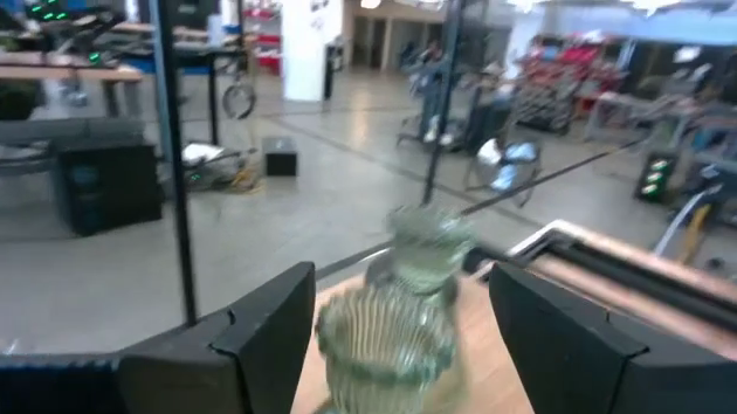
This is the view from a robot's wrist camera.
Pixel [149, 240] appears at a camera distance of 213cm.
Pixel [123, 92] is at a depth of 241cm.
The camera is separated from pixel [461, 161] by 417cm.
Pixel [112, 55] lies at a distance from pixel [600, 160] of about 529cm.
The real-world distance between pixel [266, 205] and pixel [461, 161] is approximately 233cm.
